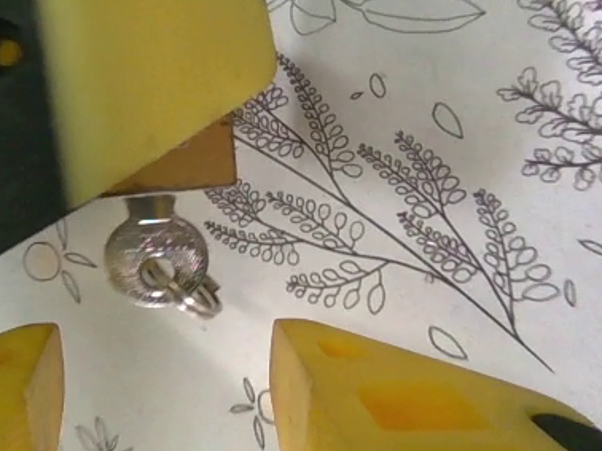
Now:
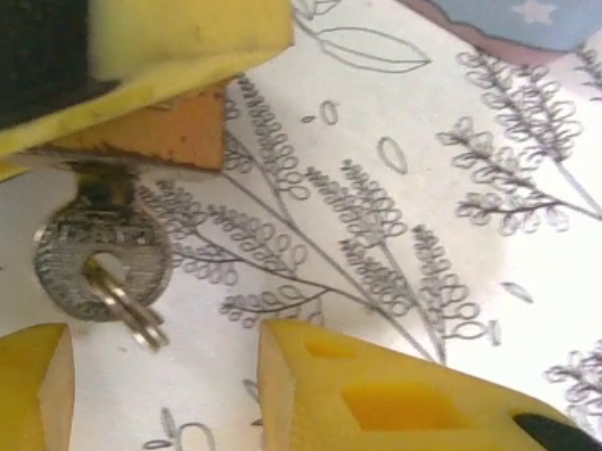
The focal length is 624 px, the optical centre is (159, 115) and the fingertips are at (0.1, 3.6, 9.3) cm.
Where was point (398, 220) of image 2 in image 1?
[457, 187]
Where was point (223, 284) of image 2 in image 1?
[287, 264]
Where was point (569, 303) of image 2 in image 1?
out of view
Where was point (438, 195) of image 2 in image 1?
[501, 155]
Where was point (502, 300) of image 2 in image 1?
[578, 258]
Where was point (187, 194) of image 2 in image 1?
[245, 184]
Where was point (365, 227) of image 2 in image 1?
[422, 197]
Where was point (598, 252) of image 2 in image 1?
out of view
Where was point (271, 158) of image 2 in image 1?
[322, 140]
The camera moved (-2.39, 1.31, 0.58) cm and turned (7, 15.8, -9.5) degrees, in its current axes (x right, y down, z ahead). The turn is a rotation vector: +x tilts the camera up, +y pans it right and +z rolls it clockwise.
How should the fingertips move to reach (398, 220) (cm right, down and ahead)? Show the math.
Same point in image 1: (457, 187)
Lens distortion: small
Without the rotation = (457, 187) rotated by (-7, -15.8, 9.5) degrees = (251, 289)
Disparity in x = 251 - 398 = -147 px
Pixels from centre = 251 - 159 = 92 px
Depth = (focal length * move right - pixels from centre * move ahead) / disparity = (624 * (-2.39) - 92 * 0.58) / (-147) = (-1491.36 - 53.36) / (-147) = -1544.72 / (-147) = 10.5 cm
Right of the camera = (x - centre x) * depth / focal length = (398 - 159) * 10.5 / 624 = 4.0 cm
Down from the camera = (y - centre y) * depth / focal length = (220 - 115) * 10.5 / 624 = 1.8 cm
From the fingertips = (right, down, depth) - fingertips = (4.0, 1.8, 10.5) - (0.1, 3.6, 9.3) = (3.9, -1.8, 1.2) cm
Between the fingers? no
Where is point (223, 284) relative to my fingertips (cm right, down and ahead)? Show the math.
Same point in image 1: (287, 264)
Lens distortion: small
Without the rotation = (287, 264) rotated by (-7, -15.8, 9.5) degrees = (82, 350)
Disparity in x = 82 - 223 = -141 px
Pixels from centre = 82 - 159 = -77 px
Depth = (focal length * move right - pixels from centre * move ahead) / disparity = (624 * (-2.39) - (-77) * 0.58) / (-141) = (-1491.36 - (-44.66)) / (-141) = -1446.7 / (-141) = 10.3 cm
Right of the camera = (x - centre x) * depth / focal length = (223 - 159) * 10.3 / 624 = 1.1 cm
Down from the camera = (y - centre y) * depth / focal length = (284 - 115) * 10.3 / 624 = 2.8 cm
From the fingertips = (right, down, depth) - fingertips = (1.1, 2.8, 10.3) - (0.1, 3.6, 9.3) = (1.0, -0.8, 1.0) cm
Between the fingers? maybe
